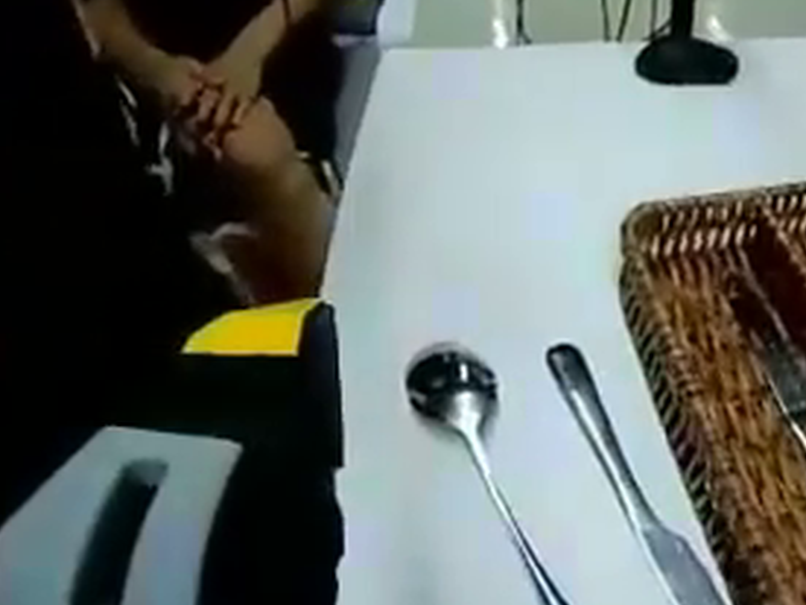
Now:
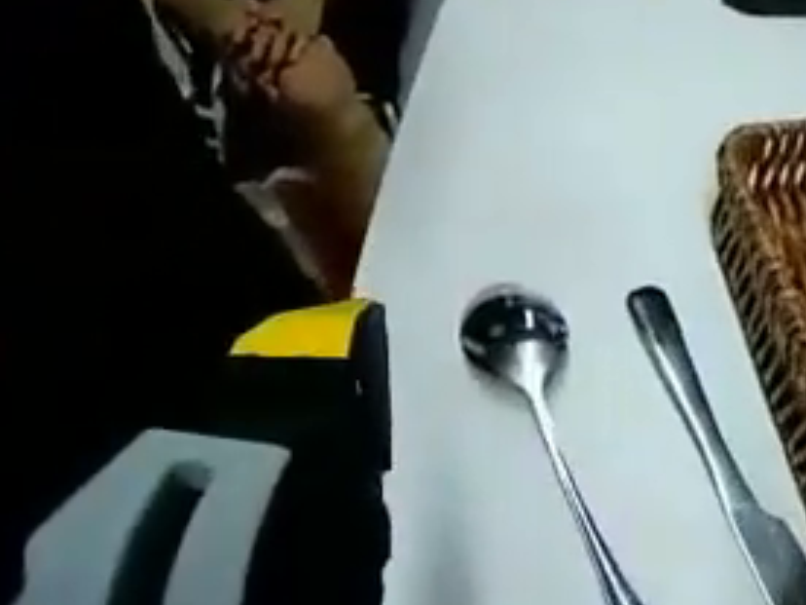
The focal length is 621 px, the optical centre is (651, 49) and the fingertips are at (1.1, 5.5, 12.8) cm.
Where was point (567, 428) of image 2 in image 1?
[502, 466]
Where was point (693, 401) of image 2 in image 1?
[605, 440]
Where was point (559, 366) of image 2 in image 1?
[491, 413]
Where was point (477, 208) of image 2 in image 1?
[418, 272]
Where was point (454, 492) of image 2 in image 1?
[409, 527]
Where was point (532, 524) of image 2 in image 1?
[476, 548]
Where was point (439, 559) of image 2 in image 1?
[398, 582]
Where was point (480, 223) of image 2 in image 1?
[421, 285]
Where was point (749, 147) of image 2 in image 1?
[648, 222]
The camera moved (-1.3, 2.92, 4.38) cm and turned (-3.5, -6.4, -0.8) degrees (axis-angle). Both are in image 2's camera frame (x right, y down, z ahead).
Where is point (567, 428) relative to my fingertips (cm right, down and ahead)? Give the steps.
Same point in image 1: (502, 466)
Lens distortion: too large to triangulate
Estimated depth ≈ 22.2 cm
Right of the camera ≈ -3.5 cm
Down from the camera ≈ 15.9 cm
From the fingertips = (right, down, depth) − fingertips = (-3.5, 15.9, 22.2) − (1.1, 5.5, 12.8) = (-4.6, 10.4, 9.4) cm
Between the fingers? no
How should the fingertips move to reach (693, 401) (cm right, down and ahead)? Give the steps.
Same point in image 1: (605, 440)
Lens distortion: too large to triangulate
Estimated depth ≈ 23.7 cm
Right of the camera ≈ 1.8 cm
Down from the camera ≈ 15.3 cm
From the fingertips = (right, down, depth) − fingertips = (1.8, 15.3, 23.7) − (1.1, 5.5, 12.8) = (0.7, 9.8, 10.9) cm
Between the fingers? no
